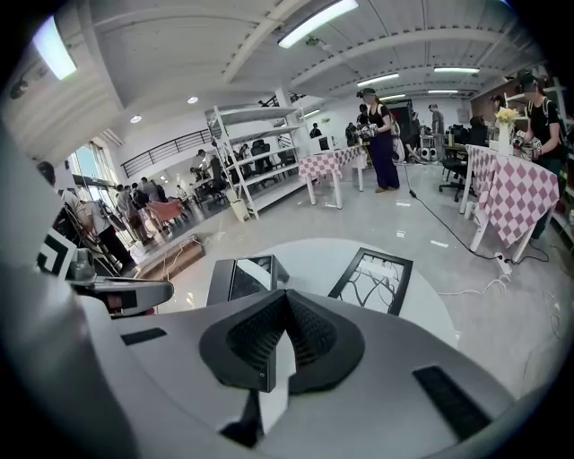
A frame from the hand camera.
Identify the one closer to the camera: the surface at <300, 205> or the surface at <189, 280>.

surface at <189, 280>

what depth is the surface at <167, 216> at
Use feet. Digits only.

8.3

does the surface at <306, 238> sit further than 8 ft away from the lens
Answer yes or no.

no

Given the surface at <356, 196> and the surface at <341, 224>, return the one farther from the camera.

surface at <356, 196>

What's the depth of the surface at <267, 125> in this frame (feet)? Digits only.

14.4

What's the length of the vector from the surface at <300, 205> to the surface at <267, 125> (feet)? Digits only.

13.6

